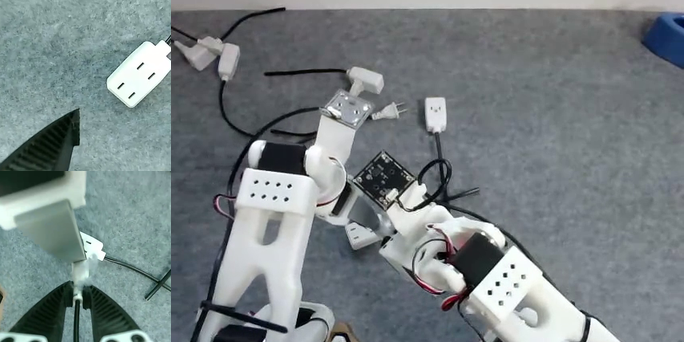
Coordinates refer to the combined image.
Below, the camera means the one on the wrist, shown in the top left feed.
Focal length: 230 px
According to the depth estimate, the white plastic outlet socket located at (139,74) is 17.5 cm from the camera.
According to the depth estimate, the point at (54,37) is 19.0 cm from the camera.
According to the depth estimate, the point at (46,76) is 20.1 cm from the camera.
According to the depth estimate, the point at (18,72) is 20.2 cm from the camera.
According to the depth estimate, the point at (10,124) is 21.8 cm from the camera.
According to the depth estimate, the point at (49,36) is 19.0 cm from the camera.
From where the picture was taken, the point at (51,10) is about 18.4 cm away.
